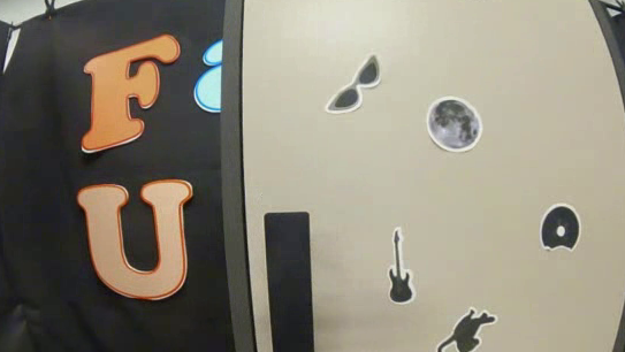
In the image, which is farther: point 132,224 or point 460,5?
point 132,224

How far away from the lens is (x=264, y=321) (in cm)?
25.6

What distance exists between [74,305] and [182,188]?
47.5 cm

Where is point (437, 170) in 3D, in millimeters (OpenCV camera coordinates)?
(90, -6, 262)

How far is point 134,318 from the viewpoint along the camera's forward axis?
766 millimetres

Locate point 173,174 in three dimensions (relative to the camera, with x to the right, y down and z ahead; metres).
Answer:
(-0.299, -0.011, 0.776)

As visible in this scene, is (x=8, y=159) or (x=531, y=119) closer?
(x=531, y=119)

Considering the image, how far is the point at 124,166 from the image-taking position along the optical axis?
79.1 cm

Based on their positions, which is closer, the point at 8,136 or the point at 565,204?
the point at 565,204

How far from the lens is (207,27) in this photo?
818 mm

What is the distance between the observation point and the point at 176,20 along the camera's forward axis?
32.61 inches

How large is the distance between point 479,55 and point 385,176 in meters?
0.140

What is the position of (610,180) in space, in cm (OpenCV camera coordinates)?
(25.7, -0.8, 25.3)

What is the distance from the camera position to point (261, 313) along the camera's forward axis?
0.258 meters

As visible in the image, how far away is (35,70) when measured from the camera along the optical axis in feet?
2.794

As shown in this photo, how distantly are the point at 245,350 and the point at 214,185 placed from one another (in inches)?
21.49

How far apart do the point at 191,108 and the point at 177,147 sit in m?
0.103

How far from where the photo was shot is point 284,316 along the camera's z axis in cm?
23.0

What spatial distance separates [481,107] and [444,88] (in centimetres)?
3.3

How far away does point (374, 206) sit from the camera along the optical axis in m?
0.262

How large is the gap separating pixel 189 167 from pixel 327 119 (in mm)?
574
